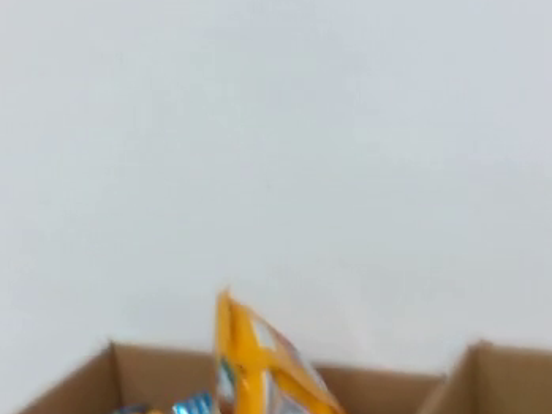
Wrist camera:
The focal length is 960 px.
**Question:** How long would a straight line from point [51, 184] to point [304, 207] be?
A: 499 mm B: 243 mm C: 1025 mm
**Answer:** B: 243 mm

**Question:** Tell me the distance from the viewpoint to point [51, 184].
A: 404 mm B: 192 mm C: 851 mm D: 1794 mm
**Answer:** C: 851 mm

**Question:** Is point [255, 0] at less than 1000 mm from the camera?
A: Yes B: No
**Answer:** A: Yes

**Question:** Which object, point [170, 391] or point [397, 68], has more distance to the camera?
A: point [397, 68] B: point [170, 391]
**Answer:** B: point [170, 391]

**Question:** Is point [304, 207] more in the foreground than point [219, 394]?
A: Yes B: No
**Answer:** B: No

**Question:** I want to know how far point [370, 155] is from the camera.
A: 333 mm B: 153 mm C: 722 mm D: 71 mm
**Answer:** C: 722 mm

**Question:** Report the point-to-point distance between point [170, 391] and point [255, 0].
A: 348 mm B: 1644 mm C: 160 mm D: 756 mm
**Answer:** A: 348 mm

